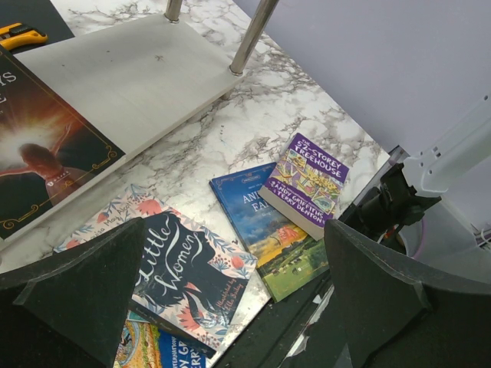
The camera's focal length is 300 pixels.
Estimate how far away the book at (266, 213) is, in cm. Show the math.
Real span ≈ 20.6 cm
Endpoints: (243, 171), (305, 283)
Span in pixels = sqrt((305 - 243)^2 + (283 - 171)^2) = 128 px
Depth = focal length * real span / span in pixels = 300 * 20.6 / 128 = 48.3 cm
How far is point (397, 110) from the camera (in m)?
0.753
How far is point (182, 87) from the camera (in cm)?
48.2
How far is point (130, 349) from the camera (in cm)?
30.5
